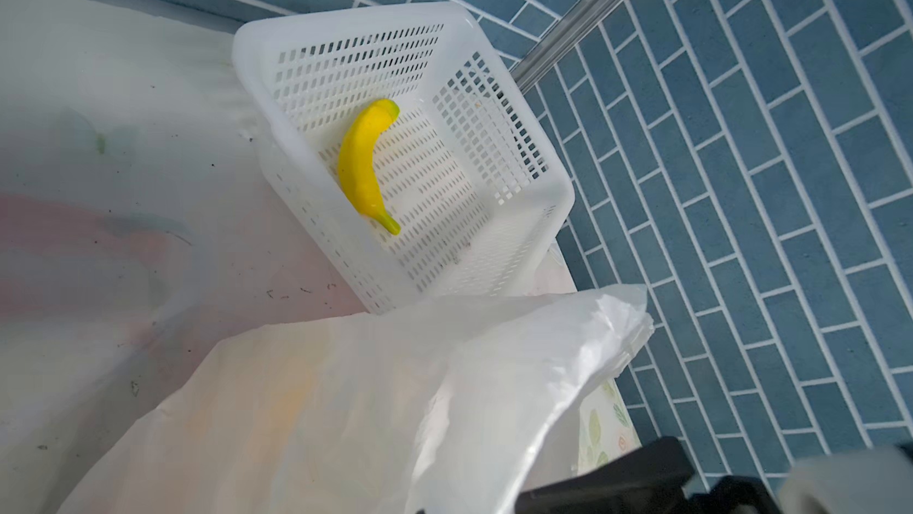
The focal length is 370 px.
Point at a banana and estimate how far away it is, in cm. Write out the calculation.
Position in the image: (360, 185)
Edges: (368, 106), (368, 216)
Span in the image = 216 - 106 = 110 px
True span ~ 11.6 cm
Depth = focal length * true span / span in the image = 370 * 11.6 / 110 = 39.0 cm
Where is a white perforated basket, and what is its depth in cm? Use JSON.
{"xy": [476, 190], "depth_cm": 52.3}
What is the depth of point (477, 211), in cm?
51.1
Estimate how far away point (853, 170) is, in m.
0.433
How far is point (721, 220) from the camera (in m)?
0.529
